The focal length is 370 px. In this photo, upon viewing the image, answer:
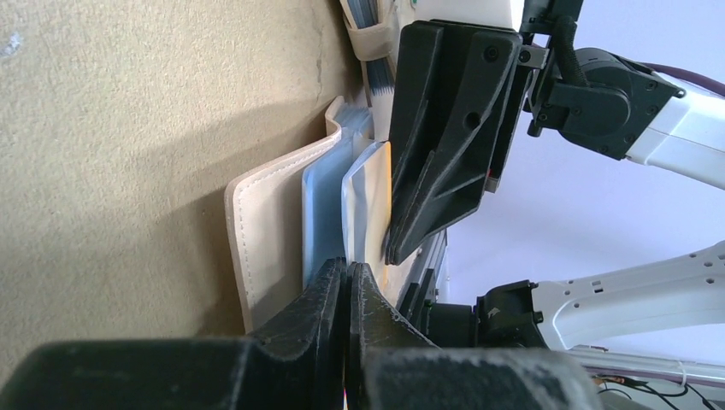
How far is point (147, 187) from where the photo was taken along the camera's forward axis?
107 mm

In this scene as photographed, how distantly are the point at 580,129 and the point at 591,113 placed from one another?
0.013 m

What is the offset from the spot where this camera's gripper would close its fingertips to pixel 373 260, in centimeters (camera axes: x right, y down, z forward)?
(1.0, 0.0, 2.0)

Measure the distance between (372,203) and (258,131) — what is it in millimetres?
58

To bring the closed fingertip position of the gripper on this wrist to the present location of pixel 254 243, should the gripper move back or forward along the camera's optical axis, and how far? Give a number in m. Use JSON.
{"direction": "back", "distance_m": 0.024}

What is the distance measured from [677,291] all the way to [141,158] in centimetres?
44.2

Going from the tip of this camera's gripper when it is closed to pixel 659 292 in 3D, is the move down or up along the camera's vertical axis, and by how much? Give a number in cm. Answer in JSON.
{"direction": "down", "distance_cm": 5.9}

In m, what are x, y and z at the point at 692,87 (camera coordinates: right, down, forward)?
(0.235, -0.086, 0.263)

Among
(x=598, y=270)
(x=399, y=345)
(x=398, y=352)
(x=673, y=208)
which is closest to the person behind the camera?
(x=398, y=352)

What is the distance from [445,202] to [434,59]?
3.07 inches

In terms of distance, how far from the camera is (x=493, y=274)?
745 millimetres

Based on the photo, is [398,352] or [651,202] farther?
[651,202]

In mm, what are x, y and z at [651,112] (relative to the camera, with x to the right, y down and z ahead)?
(196, -65, 251)

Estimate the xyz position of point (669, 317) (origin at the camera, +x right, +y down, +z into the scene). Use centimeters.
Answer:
(29.5, 10.8, 35.6)

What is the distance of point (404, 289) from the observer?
452mm

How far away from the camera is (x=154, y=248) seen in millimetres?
109

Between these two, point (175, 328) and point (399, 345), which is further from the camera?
point (175, 328)

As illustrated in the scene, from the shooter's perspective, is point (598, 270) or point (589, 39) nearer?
point (589, 39)

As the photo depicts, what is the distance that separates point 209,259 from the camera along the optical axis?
131 mm

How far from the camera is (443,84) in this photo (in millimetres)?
201

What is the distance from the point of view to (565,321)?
15.38 inches

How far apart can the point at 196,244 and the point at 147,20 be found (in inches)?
2.76

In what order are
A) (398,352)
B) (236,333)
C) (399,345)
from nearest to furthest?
(398,352) < (399,345) < (236,333)

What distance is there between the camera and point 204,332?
12.9cm

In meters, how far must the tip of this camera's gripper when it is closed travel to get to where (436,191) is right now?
0.067

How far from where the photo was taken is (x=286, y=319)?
8.5cm

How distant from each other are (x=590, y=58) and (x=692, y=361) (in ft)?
2.327
